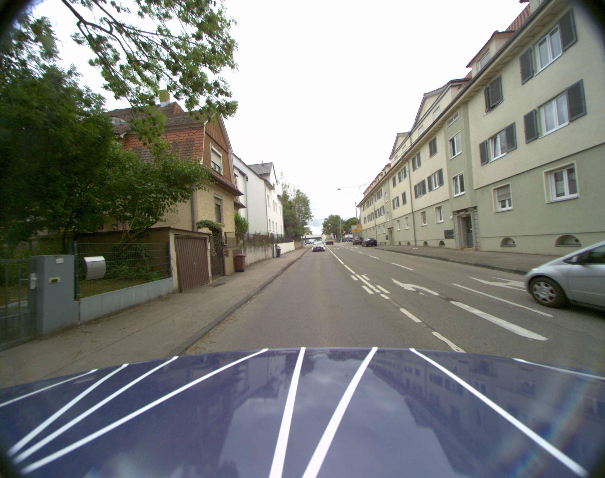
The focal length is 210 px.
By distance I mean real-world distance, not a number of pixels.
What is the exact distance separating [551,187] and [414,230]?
46.0ft

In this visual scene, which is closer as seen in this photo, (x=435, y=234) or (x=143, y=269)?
(x=143, y=269)

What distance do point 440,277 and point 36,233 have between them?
41.2ft

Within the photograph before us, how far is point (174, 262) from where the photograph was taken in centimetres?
675

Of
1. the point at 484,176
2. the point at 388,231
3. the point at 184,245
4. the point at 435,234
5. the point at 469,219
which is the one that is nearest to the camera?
the point at 184,245

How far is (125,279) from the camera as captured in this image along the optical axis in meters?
6.22

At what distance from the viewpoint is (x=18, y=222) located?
16.9ft

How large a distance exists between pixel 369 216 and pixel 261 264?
1367 inches

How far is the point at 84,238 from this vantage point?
22.1 ft

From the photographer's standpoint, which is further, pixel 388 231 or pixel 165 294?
pixel 388 231

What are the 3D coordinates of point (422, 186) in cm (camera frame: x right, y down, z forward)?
(1178, -543, 2108)

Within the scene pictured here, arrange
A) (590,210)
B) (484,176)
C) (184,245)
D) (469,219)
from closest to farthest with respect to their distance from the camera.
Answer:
(184,245)
(590,210)
(484,176)
(469,219)

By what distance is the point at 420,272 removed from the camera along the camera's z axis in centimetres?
963

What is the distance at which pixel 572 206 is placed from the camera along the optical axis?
867 centimetres

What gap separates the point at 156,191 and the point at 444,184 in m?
19.4

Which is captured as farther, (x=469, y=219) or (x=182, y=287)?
(x=469, y=219)

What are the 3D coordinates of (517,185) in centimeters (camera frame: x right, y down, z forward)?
(1106, -290, 1100)

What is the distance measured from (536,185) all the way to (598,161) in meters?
2.30

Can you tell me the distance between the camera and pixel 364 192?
4986 cm

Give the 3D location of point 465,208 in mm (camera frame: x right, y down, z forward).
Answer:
(11155, -2277, 14657)

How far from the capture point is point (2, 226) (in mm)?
4597

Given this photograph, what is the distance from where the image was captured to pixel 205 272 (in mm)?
8611

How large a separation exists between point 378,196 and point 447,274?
1189 inches
